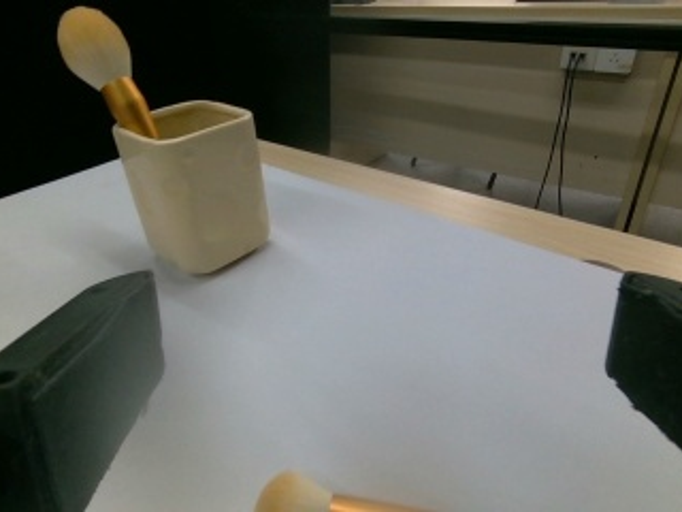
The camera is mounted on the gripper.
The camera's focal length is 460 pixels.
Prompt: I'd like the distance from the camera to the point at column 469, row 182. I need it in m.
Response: 1.748 m.

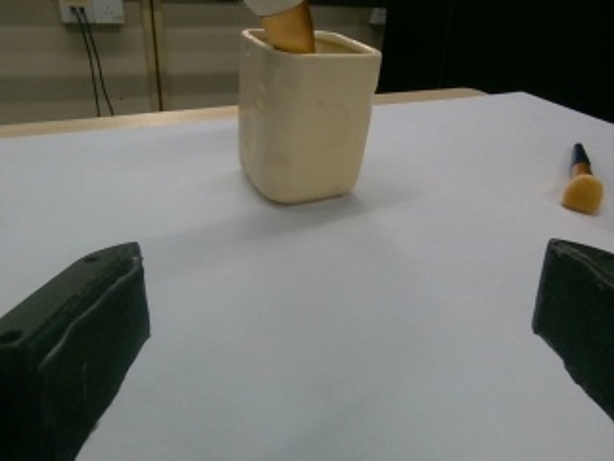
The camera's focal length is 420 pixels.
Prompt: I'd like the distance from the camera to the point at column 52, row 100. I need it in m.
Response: 1.258 m.

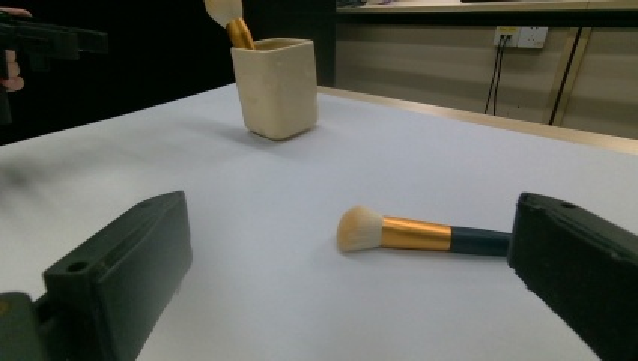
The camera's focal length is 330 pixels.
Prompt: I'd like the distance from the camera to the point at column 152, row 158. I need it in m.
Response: 0.387 m.

